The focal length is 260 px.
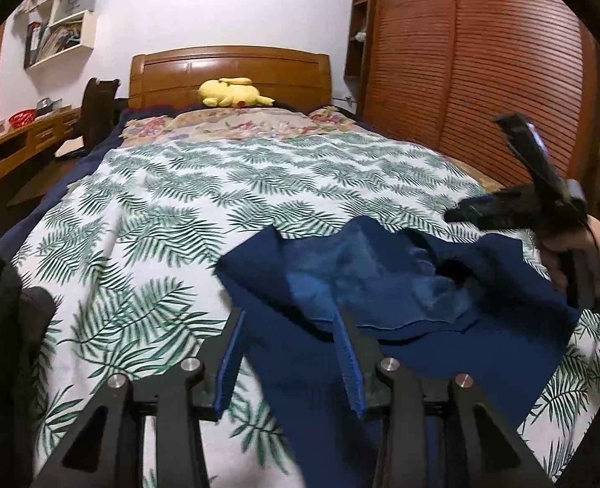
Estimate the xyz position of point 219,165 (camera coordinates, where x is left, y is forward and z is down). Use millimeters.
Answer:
(200, 603, -199)

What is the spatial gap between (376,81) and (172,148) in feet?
4.212

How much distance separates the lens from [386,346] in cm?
19.5

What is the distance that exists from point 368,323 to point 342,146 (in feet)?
2.499

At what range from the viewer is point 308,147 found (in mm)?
808

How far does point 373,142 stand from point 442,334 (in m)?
0.847

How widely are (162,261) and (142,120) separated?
4.224 ft

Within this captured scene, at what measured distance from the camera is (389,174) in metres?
0.637

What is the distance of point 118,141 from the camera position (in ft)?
2.764

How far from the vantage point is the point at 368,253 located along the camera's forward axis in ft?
0.974

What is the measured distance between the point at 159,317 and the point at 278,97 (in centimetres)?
167.9

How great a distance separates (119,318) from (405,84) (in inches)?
58.93

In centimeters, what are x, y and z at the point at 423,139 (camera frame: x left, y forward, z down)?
(-61.0, 108.9, -51.4)

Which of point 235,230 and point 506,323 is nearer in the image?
point 506,323

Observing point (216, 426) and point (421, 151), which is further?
point (421, 151)

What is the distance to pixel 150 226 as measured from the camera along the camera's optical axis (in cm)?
33.6

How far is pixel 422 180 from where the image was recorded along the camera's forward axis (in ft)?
2.055

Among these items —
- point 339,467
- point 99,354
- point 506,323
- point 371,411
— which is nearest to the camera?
point 371,411

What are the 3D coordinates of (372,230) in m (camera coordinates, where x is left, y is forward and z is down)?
(-0.097, 0.335, -0.018)

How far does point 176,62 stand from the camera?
1.202 m

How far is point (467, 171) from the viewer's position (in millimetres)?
672

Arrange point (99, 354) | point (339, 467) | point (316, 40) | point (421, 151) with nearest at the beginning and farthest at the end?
point (339, 467)
point (99, 354)
point (421, 151)
point (316, 40)

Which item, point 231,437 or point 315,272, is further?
point 315,272
